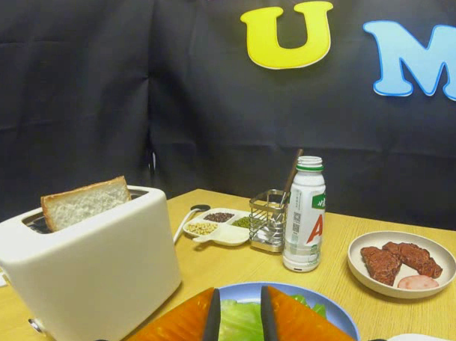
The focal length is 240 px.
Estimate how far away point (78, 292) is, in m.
0.154
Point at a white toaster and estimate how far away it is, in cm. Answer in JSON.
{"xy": [93, 268], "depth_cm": 17.4}
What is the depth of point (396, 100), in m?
0.497
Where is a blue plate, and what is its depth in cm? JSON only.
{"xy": [341, 318], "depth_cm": 21.6}
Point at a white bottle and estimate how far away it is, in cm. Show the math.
Position in the image: (304, 215)
Edges: (286, 211), (323, 215)
Apparent span = sqrt((323 - 286)**2 + (215 - 211)**2) = 37 px
Real span ~ 5.5 cm
Depth = focal length * real span / apparent span = 240 * 5.5 / 37 = 35.7 cm
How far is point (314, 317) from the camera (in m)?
0.098
